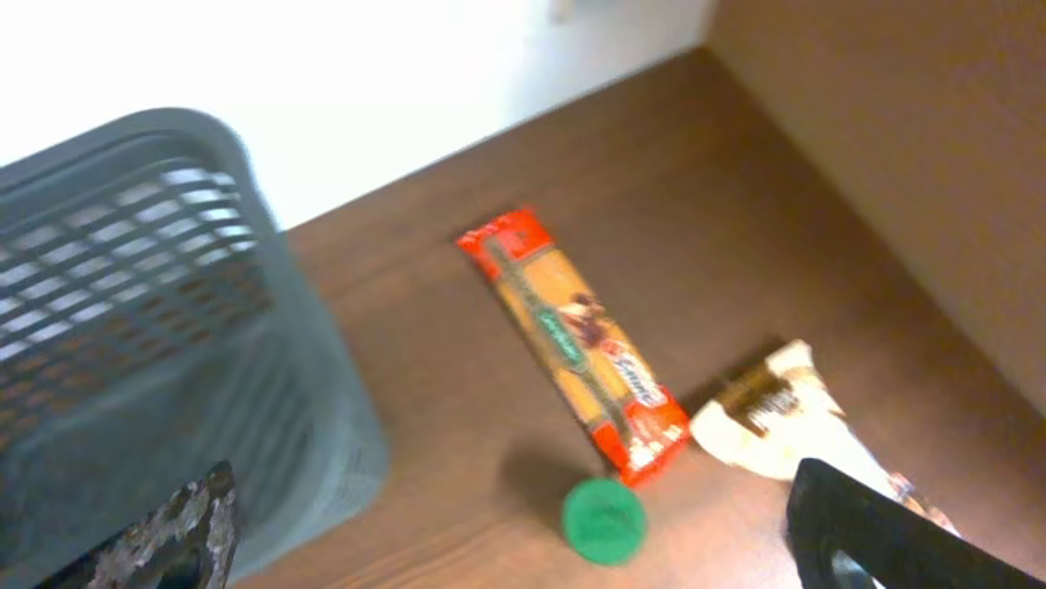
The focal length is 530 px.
Which way should the basket at column 175, row 365 be pushed to move it toward the nearest side edge of the photo, right or left?
A) right B) left
B
The basket at column 175, row 365 would end up on which side, right or left, if the picture were turned through 180°?
A) left B) right
B
